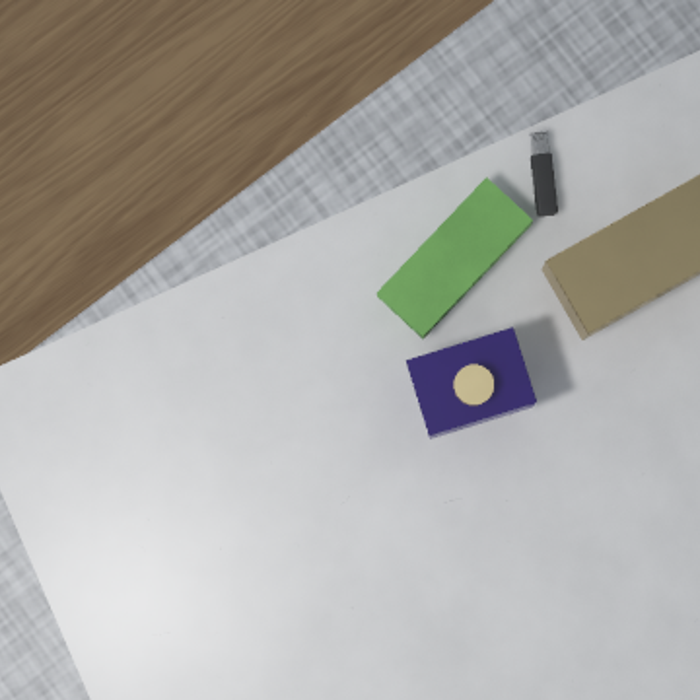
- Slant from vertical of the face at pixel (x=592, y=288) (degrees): 90°
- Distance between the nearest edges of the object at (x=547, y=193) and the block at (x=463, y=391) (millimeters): 82 mm
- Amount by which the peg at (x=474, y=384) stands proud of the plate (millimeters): 11 mm
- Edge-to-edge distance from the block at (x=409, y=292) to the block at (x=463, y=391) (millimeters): 15 mm
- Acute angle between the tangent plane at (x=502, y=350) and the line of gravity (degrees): 90°
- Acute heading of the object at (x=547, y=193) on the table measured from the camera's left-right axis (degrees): 84°
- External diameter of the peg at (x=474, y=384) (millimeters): 25 mm
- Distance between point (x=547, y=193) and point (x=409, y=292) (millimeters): 113 mm
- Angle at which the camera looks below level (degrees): 84°
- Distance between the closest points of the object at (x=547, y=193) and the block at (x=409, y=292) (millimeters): 7 mm
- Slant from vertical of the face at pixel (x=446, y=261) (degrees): 90°
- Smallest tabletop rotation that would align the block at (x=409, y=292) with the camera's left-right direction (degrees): 46°
